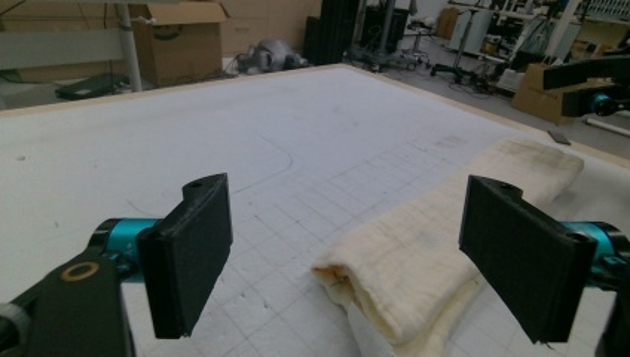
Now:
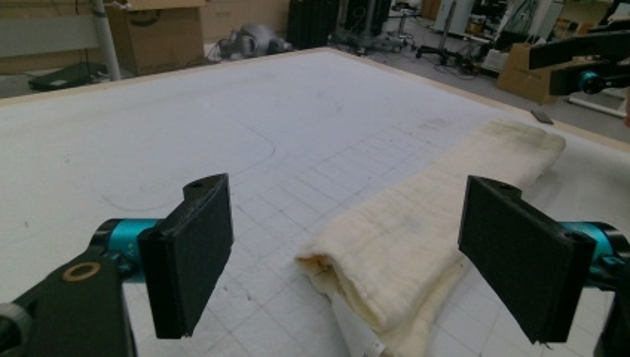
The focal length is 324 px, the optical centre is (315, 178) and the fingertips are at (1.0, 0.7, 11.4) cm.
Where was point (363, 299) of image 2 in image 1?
[378, 311]
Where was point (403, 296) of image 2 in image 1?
[418, 310]
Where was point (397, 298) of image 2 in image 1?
[412, 311]
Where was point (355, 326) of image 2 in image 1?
[371, 337]
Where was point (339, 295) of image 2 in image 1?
[355, 305]
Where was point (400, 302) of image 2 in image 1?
[415, 316]
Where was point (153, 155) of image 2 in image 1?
[175, 163]
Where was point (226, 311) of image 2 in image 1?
[243, 317]
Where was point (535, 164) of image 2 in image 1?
[552, 184]
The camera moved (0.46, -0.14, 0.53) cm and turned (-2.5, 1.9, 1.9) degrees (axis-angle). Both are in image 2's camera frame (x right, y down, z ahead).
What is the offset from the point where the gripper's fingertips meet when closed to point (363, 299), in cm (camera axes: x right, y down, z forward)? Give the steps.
In image 1: (378, 311)
Lens distortion: small
Without the rotation = (378, 311) rotated by (2.5, -1.9, -1.9) degrees = (370, 292)
Parallax in x = 370 - 363 = 7 px, too small to triangulate
Depth by eye ≈ 15.3 cm
Right of the camera = (x - centre x) · depth / focal length = (363 - 315) · 15.3 / 324 = 2.3 cm
Down from the camera = (y - centre y) · depth / focal length = (299 - 178) · 15.3 / 324 = 5.7 cm
From the fingertips = (right, down, depth) - fingertips = (2.3, 5.7, 15.3) - (1.0, 0.7, 11.4) = (1.3, 5.0, 3.9) cm
If I closed now, would that point be between the fingertips? no
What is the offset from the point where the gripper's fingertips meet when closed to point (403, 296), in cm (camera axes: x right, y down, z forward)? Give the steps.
In image 1: (418, 310)
Lens distortion: small
Without the rotation = (418, 310) rotated by (2.5, -1.9, -1.9) degrees = (409, 289)
Parallax in y = 289 - 296 = -7 px, too small to triangulate
Depth by eye ≈ 16.4 cm
Right of the camera = (x - centre x) · depth / focal length = (403 - 315) · 16.4 / 324 = 4.5 cm
Down from the camera = (y - centre y) · depth / focal length = (296 - 178) · 16.4 / 324 = 6.0 cm
From the fingertips = (right, down, depth) - fingertips = (4.5, 6.0, 16.4) - (1.0, 0.7, 11.4) = (3.5, 5.3, 5.0) cm
If I closed now, would that point be between the fingertips? no
